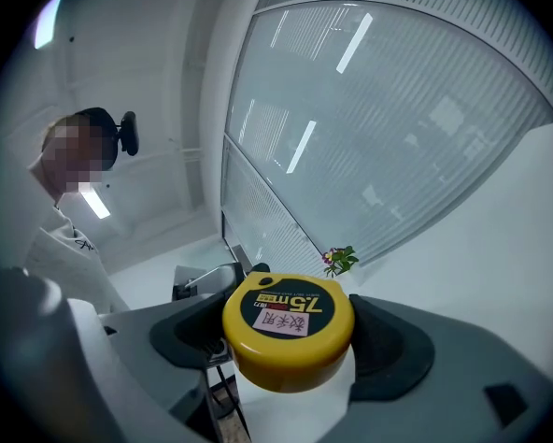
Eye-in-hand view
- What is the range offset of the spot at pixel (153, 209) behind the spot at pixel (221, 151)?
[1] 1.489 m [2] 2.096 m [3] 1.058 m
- [3] 1.058 m
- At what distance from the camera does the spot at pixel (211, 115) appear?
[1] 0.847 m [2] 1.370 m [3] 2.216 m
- [2] 1.370 m
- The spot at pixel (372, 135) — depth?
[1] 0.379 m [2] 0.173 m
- [1] 0.379 m
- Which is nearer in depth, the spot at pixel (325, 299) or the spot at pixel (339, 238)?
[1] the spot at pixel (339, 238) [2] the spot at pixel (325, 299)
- [2] the spot at pixel (325, 299)
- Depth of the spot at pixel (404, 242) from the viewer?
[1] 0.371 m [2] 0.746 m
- [1] 0.371 m
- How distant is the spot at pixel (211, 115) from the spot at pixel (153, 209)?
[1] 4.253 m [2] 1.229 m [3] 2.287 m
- [3] 2.287 m
